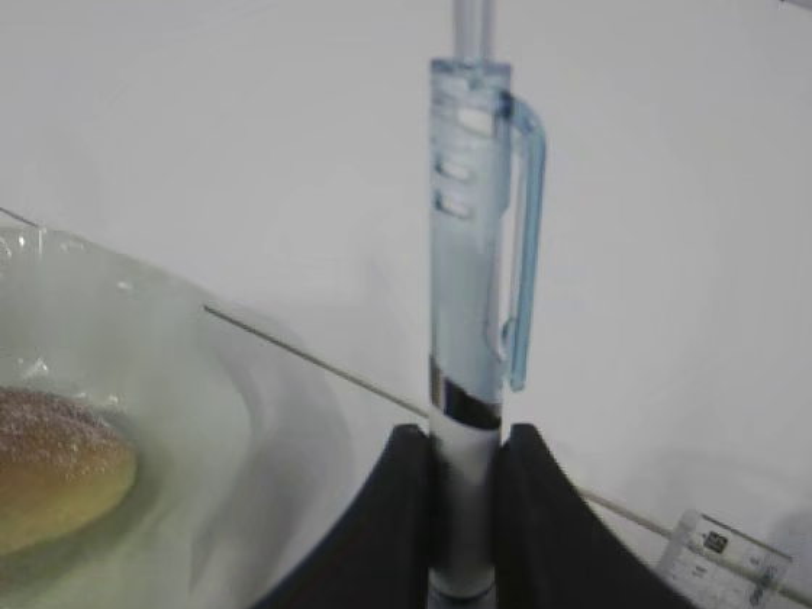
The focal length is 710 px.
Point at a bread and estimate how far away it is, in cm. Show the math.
Position in the image: (51, 470)
Edge pixels: (68, 400), (68, 534)
Apparent size = 534 - 400 = 134 px
True size ≈ 5.1 cm
Distance from the camera = focal length · true size / apparent size = 710 · 5.1 / 134 = 27.0 cm
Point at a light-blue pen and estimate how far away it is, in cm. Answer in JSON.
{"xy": [474, 325], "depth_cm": 10.2}
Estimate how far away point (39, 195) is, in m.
0.411
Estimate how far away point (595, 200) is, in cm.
47.5
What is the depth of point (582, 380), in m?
0.382
